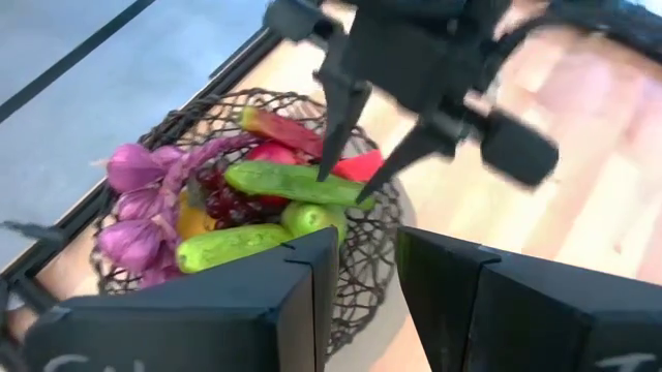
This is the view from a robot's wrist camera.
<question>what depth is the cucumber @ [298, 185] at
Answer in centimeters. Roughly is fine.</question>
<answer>It's 35 centimeters away.</answer>
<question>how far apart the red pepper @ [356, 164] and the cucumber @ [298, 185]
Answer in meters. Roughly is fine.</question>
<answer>Somewhere around 0.06 meters.</answer>
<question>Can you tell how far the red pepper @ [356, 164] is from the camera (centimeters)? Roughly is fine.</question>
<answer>The depth is 35 centimeters.</answer>
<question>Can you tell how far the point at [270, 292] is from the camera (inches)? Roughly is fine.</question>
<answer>Around 2 inches.</answer>
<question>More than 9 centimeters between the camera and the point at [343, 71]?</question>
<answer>yep</answer>
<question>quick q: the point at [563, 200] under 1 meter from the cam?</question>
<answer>yep</answer>
